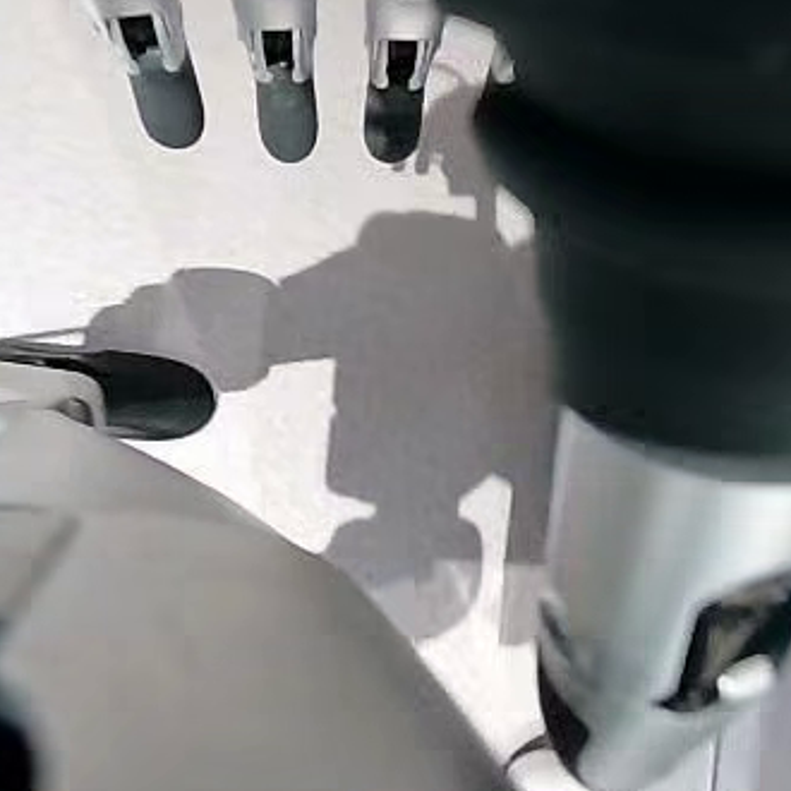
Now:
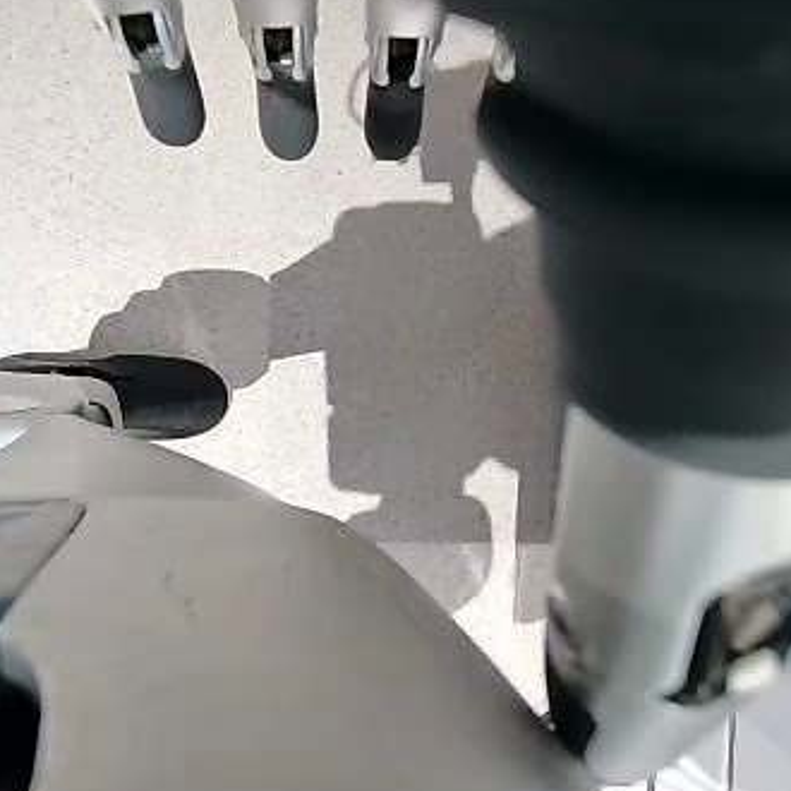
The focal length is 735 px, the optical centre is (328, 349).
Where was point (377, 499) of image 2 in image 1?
[370, 507]
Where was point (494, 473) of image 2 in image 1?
[488, 491]
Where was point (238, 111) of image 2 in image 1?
[237, 113]
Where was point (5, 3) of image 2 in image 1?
out of view
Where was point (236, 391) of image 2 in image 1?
[224, 394]
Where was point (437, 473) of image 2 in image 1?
[431, 484]
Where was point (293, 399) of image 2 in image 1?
[285, 404]
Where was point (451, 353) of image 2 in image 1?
[448, 364]
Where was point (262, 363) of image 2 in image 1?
[255, 366]
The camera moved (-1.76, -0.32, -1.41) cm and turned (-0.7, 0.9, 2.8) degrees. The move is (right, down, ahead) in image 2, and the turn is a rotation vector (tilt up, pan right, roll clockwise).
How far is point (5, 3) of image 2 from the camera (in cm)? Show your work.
In image 1: out of view, so can't triangulate
Depth by eye ~ 63.7 cm
